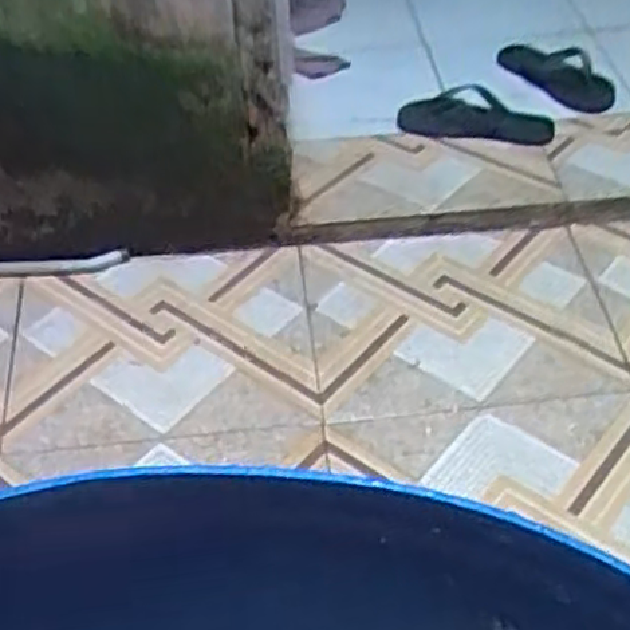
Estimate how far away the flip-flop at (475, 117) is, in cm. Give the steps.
Opposite edges: (397, 112), (554, 124)
Actual size ≈ 25.8 cm
Apparent size = sqrt((554 - 397)^2 + (124 - 112)^2) = 157 px
Focal length ≈ 930 px
Distance = focal length * actual size / apparent size = 930 * 25.8 / 157 = 152.8 cm
